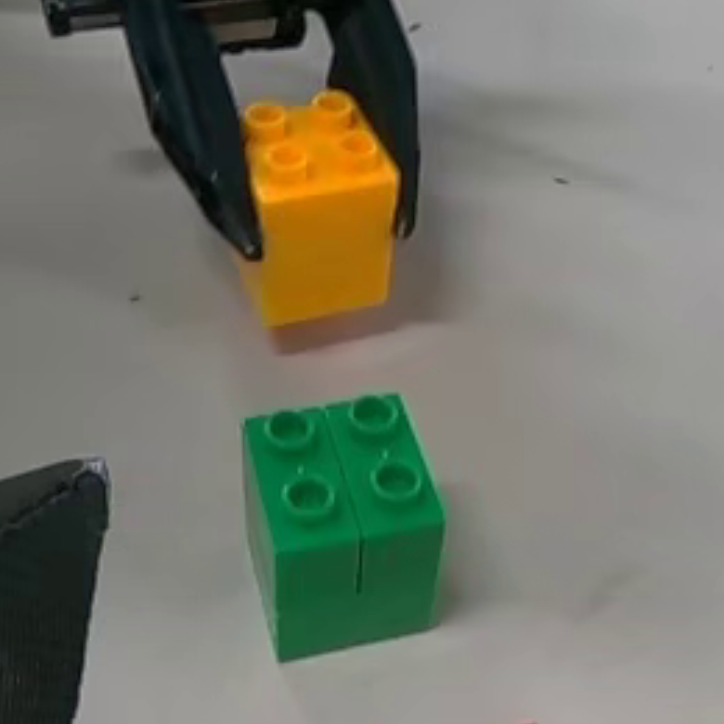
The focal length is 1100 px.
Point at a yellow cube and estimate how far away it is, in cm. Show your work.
Pixel: (318, 162)
Opposite edges: (319, 316), (324, 94)
Apparent size = √((324 − 319)² + (316 − 94)²) = 222 px
Actual size ≈ 5.0 cm
Depth = focal length × actual size ÷ apparent size = 1100 × 5.0 ÷ 222 = 24.8 cm
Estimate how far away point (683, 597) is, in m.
0.218
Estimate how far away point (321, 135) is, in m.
0.238
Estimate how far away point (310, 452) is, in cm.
19.4
